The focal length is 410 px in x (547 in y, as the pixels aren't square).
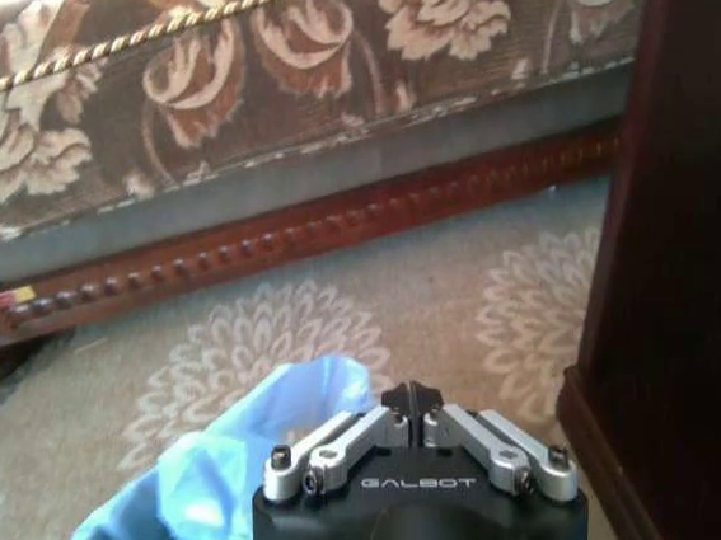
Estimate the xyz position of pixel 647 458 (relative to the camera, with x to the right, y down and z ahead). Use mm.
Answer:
(330, 162, 457)

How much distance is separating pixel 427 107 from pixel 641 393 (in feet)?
1.339

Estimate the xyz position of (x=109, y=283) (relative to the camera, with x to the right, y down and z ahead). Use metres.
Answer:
(-0.438, 0.018, 0.749)

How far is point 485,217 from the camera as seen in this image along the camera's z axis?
92.1 centimetres

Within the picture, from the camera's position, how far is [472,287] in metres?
0.797

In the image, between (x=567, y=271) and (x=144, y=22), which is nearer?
(x=144, y=22)

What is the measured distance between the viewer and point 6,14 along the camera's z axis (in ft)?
1.809

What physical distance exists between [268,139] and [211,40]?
11.9cm

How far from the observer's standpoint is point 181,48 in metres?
0.552

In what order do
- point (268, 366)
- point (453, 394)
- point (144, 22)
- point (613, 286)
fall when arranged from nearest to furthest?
point (613, 286) < point (144, 22) < point (453, 394) < point (268, 366)

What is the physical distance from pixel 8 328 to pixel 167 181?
0.397 metres

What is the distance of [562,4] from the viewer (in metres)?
0.600

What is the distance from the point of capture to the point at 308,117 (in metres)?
0.600

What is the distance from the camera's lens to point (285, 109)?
59.2cm

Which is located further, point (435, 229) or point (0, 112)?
point (435, 229)

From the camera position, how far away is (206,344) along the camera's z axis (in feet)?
2.665

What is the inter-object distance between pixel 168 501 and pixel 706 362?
0.590m
